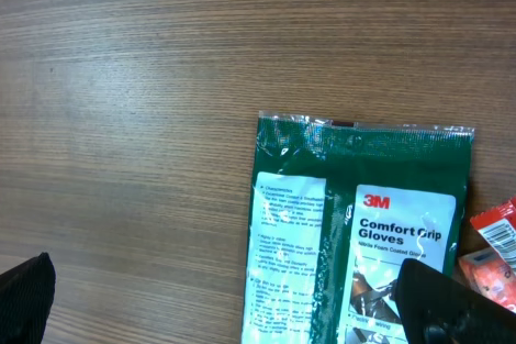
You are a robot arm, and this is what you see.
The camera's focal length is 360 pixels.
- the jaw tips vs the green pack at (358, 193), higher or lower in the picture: lower
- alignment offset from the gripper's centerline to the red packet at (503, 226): right 159 mm / down 55 mm
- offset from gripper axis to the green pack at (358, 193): right 88 mm / down 57 mm
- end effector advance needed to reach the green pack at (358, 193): 131 mm
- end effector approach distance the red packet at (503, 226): 94 mm
